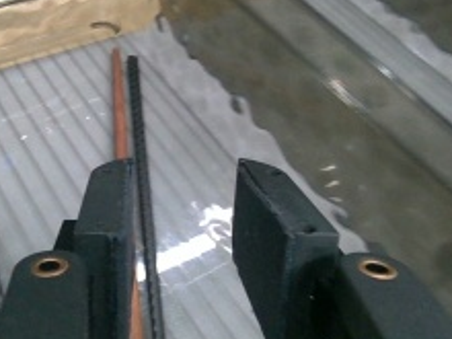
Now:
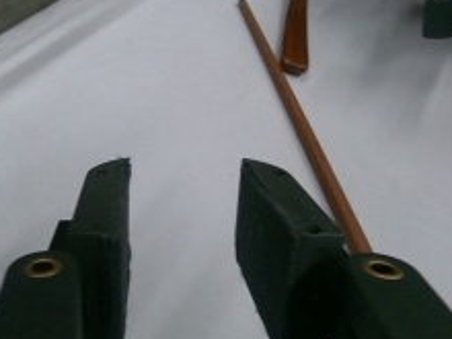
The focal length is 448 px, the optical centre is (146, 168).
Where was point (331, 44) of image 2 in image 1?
out of view
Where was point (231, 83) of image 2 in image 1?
out of view
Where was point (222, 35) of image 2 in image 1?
out of view
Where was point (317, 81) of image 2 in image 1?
out of view
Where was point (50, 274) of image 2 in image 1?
on the gripper
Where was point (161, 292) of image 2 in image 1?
out of view
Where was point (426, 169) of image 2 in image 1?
out of view
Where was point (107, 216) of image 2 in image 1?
on the gripper
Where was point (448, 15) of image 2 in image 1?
out of view
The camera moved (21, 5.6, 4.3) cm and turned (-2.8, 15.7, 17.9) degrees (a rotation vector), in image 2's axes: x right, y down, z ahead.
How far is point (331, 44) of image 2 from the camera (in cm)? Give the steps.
In image 1: out of view, so can't triangulate
Depth ≈ 26.8 cm
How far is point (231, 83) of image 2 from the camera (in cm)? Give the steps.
In image 1: out of view, so can't triangulate
Depth ≈ 23.1 cm
